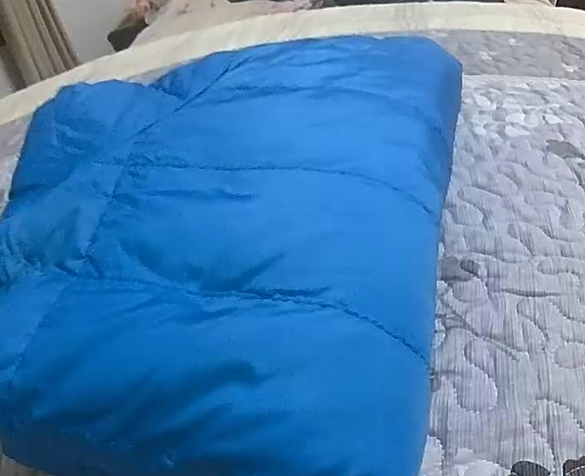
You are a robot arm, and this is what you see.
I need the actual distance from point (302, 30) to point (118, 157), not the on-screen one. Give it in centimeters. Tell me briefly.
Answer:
I'd say 50.1 cm.
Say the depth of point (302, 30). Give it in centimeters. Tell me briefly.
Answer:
The depth is 63.7 cm.
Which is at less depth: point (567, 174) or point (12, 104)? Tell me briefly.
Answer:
Point (567, 174).
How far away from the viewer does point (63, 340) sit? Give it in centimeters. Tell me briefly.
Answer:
Maybe 14.1 cm.
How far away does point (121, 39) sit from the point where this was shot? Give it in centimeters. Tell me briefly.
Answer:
Depth: 268.7 cm.
